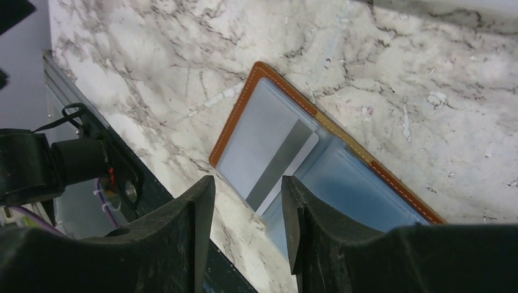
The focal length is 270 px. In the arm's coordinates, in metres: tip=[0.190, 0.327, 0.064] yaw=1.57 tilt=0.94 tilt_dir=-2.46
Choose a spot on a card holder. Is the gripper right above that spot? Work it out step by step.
Card holder: pixel (281, 140)
Spot straight below the gripper: (288, 166)
Offset right in the picture ~ -0.006 m
Offset up in the picture ~ 0.017 m
Picture right, in the arm's axes = (cos(yaw), sin(yaw)) = (cos(1.57), sin(1.57)) = (0.001, 1.000)
Picture up, in the arm's axes = (-sin(yaw), cos(yaw)) = (-1.000, 0.001)
Move = offset right * picture right + offset up * picture up = -0.006 * (0.001, 1.000) + 0.017 * (-1.000, 0.001) = (-0.017, -0.006) m
Target = tip + move = (0.190, 0.327) + (-0.017, -0.006) = (0.173, 0.321) m
Length of the move = sqrt((-0.017)**2 + (-0.006)**2) = 0.018 m
Lined up (within 0.02 m)? 0.018 < 0.02, so yes
